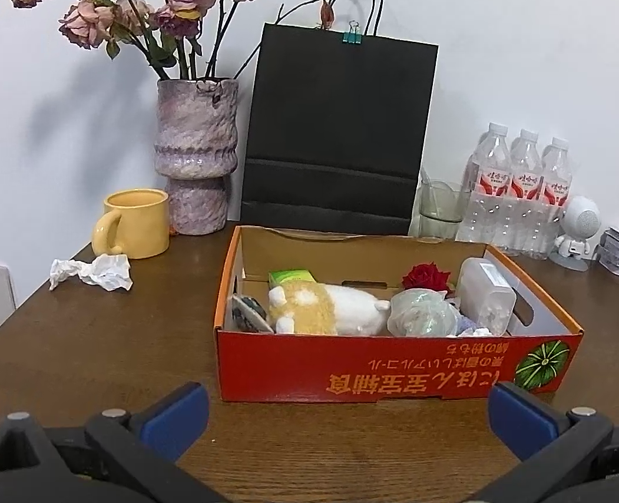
Hey, which is nearer the camera, the black paper bag at (340, 137) or the red cardboard box at (399, 373)? Tell me briefly. Going with the red cardboard box.
Need depth of the plush toy at (328, 311) from the camera. Roughly is fine. Tell me briefly. Looks like 0.40 metres.
Looking at this photo, what's the depth of the yellow mug at (137, 231)? Roughly is fine. Tell me briefly. 0.56 metres or so.
How far off is the pale green ball at (423, 320) from whoever took this picture? Roughly is fine. Answer in a sentence. I'd say 0.38 metres.
From where this photo was taken, how far away is pixel (525, 434)? Roughly is fine. Answer in a sentence. I'd say 0.10 metres.
If I drew a straight line from the red cardboard box at (399, 373) to the crumpled tissue at (93, 272), how long would it be? Roughly is fine. Tell me briefly. Around 0.38 metres.
What's the depth of the crumpled tissue at (93, 272) in this frame? Roughly is fine. Tell me briefly. Depth: 0.50 metres.
